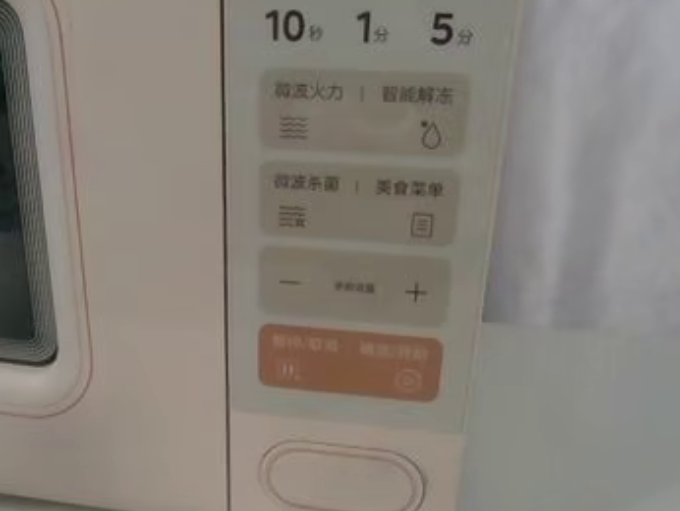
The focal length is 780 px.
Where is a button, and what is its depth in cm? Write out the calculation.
Location: (323, 478)
Opposite edges: (261, 470), (423, 490)
Apparent span = √((423 - 261)² + (490 - 470)²) = 163 px
True span ≈ 5.6 cm
Distance from the camera = focal length × true span / apparent span = 780 × 5.6 / 163 = 26.8 cm
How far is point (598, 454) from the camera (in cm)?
36.0
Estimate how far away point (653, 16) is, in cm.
47.4
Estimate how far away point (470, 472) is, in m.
0.345
